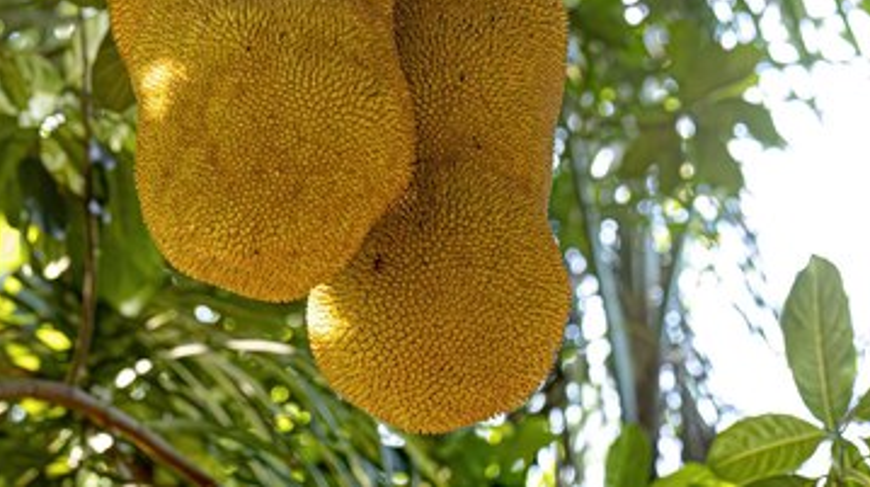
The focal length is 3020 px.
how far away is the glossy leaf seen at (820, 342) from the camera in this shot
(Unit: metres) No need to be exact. 2.99
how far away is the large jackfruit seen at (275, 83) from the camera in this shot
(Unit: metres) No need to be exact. 2.37
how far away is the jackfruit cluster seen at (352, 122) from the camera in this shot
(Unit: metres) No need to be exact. 2.36
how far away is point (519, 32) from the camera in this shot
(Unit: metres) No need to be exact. 2.56
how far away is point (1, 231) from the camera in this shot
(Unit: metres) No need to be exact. 4.02
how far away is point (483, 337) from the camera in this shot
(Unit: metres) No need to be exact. 2.40
